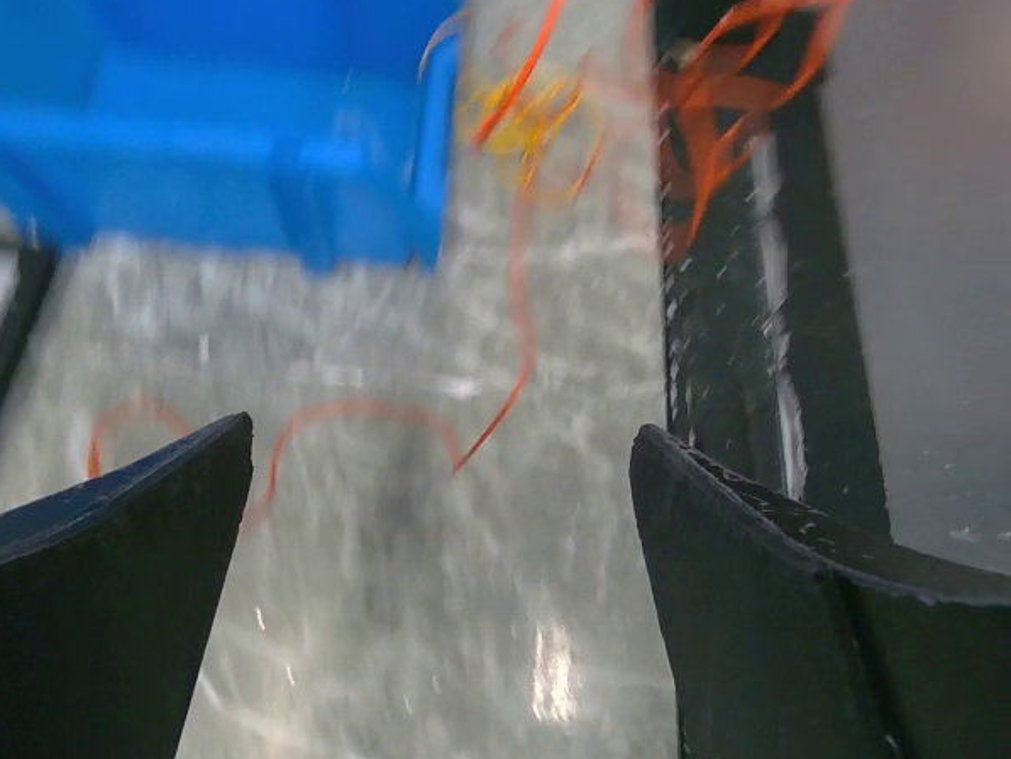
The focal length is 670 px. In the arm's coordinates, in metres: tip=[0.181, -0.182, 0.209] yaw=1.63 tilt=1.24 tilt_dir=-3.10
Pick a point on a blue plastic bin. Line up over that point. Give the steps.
Blue plastic bin: pixel (207, 97)
Where the gripper would land: (436, 533)
Offset right in the image ≈ -0.148 m
Offset up in the image ≈ 0.256 m
Image right, in the arm's axes = (cos(yaw), sin(yaw)) = (cos(1.63), sin(1.63)) = (-0.059, 0.998)
Image up, in the arm's axes = (-sin(yaw), cos(yaw)) = (-0.998, -0.059)
Move = offset right × image right + offset up × image up = -0.148 × (-0.059, 0.998) + 0.256 × (-0.998, -0.059) = (-0.247, -0.163) m
Goal = tip + move = (0.181, -0.182) + (-0.247, -0.163) = (-0.066, -0.345) m
Length of the move = √((-0.247)² + (-0.163)²) = 0.296 m
Lined up before the move (within 0.02 m)? 0.296 ≥ 0.02, so no
